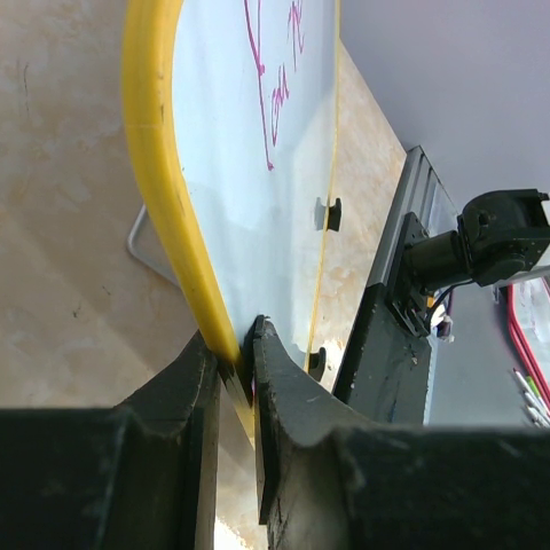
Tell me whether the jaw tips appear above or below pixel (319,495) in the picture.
above
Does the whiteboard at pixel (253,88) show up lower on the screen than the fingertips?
no
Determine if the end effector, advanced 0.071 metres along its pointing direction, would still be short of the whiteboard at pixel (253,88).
no
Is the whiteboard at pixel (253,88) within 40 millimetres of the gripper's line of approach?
no
